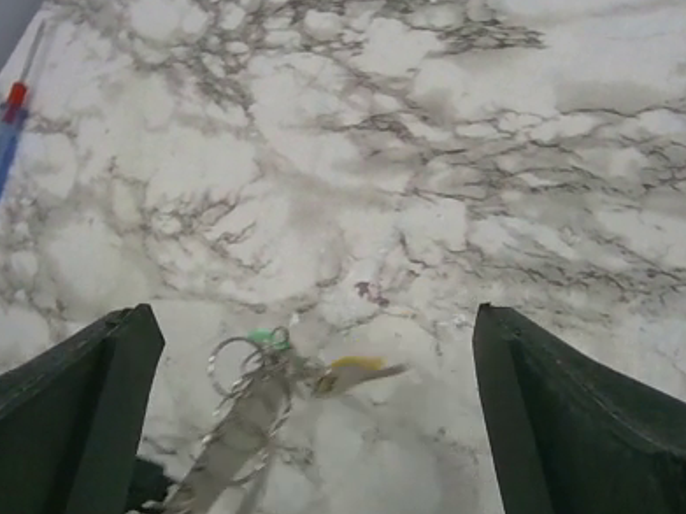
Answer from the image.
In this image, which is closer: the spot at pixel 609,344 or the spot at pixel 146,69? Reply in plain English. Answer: Measured from the camera, the closer of the spot at pixel 609,344 and the spot at pixel 146,69 is the spot at pixel 609,344.
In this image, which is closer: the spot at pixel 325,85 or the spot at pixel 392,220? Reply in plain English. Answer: Measured from the camera, the closer of the spot at pixel 325,85 and the spot at pixel 392,220 is the spot at pixel 392,220.
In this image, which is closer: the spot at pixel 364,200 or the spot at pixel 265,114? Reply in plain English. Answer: Measured from the camera, the closer of the spot at pixel 364,200 and the spot at pixel 265,114 is the spot at pixel 364,200.
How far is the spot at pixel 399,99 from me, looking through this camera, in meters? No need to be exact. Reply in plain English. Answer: The camera's distance to the spot at pixel 399,99 comes out to 0.42 m.
